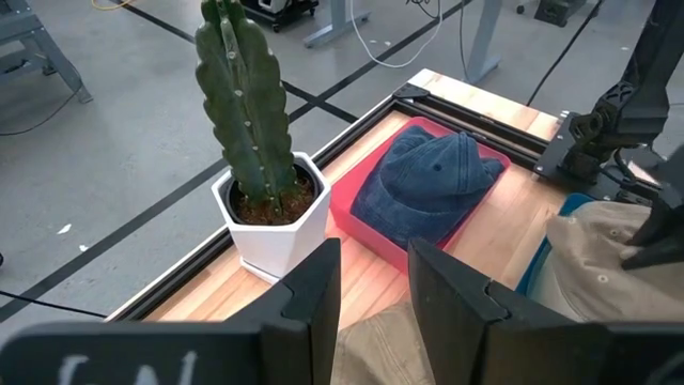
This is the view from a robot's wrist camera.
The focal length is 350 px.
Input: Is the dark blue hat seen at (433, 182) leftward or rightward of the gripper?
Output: right
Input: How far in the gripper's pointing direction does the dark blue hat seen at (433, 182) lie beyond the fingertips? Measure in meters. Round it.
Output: 0.34
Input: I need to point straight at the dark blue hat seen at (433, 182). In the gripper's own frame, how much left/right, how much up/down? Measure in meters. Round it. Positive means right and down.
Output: [0.11, 0.09]
